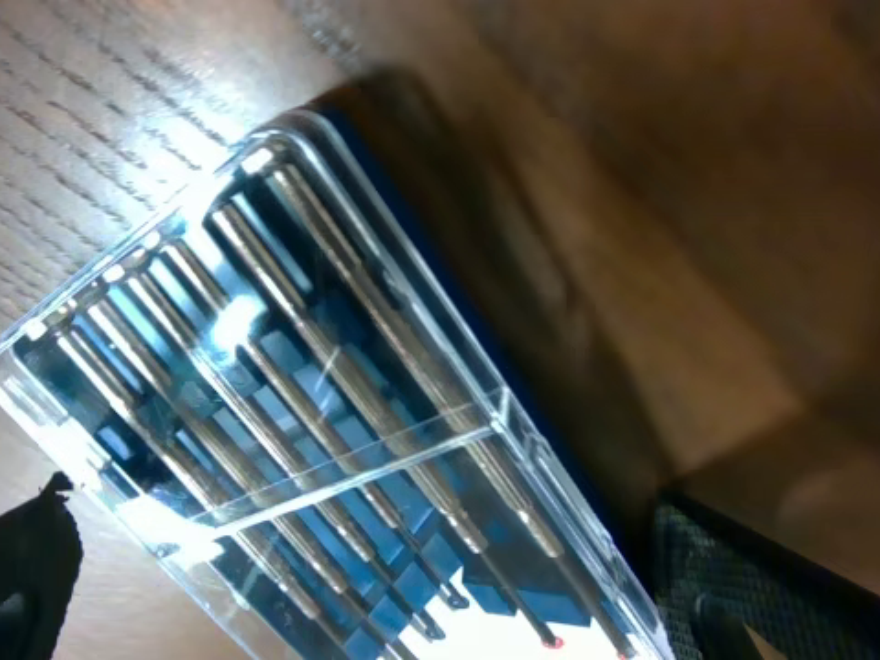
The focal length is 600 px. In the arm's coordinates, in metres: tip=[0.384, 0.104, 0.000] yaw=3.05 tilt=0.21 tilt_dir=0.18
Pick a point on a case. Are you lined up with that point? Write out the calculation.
Case: pixel (248, 378)
Spot straight below the gripper: (359, 526)
Error right in the image: about -0.017 m
Error up in the image: about 0.027 m
Image right, in the arm's axes = (cos(yaw), sin(yaw)) = (cos(3.05), sin(3.05)) = (-0.996, 0.091)
Image up, in the arm's axes = (-sin(yaw), cos(yaw)) = (-0.091, -0.996)
Move = error right * image right + error up * image up = -0.017 * (-0.996, 0.091) + 0.027 * (-0.091, -0.996) = (0.014, -0.028) m
Goal = tip + move = (0.384, 0.104) + (0.014, -0.028) = (0.398, 0.076) m
Length of the move = sqrt(0.014^2 + (-0.028)^2) = 0.031 m
Lined up (within 0.02 m)? 0.031 >= 0.02, so no
